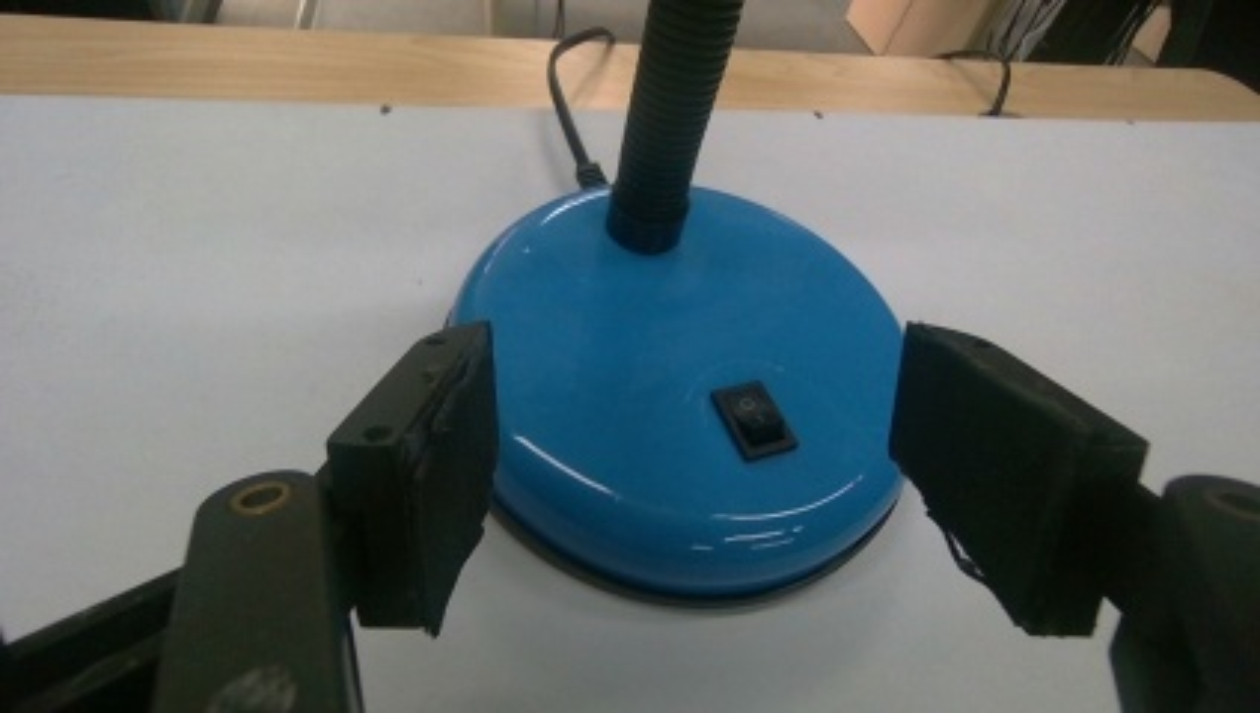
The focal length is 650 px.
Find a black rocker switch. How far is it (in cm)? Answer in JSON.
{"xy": [753, 420], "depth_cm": 16.3}
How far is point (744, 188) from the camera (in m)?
0.269
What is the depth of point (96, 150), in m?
0.226
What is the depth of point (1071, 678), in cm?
16.3
